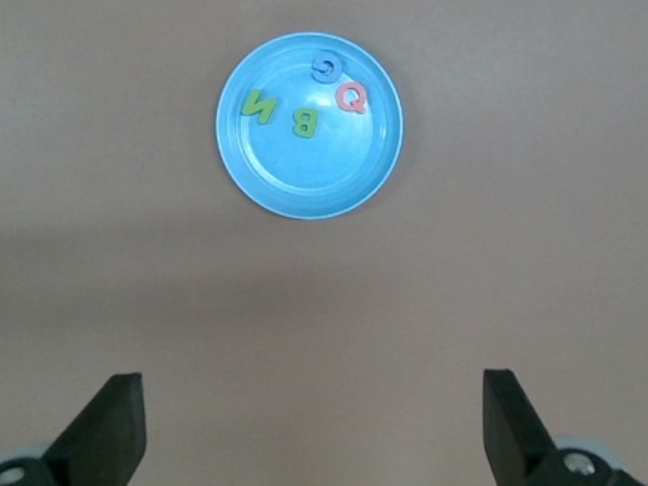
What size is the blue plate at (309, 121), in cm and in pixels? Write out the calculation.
Real size ≈ 19.8 cm
Edges: (216, 125), (402, 125)
Apparent size = 402 - 216 = 186 px
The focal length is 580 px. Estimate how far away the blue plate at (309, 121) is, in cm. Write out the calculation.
Depth = focal length * real size / apparent size = 580 * 19.8 / 186 = 61.7 cm
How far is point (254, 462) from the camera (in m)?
0.659
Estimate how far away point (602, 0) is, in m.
0.625
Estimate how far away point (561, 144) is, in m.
0.636
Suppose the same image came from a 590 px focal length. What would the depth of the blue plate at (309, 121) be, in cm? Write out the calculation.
Depth = focal length * real size / apparent size = 590 * 19.8 / 186 = 62.8 cm
